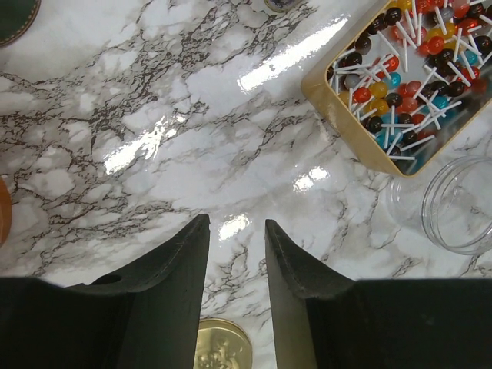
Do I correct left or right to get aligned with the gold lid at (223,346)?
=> Left.
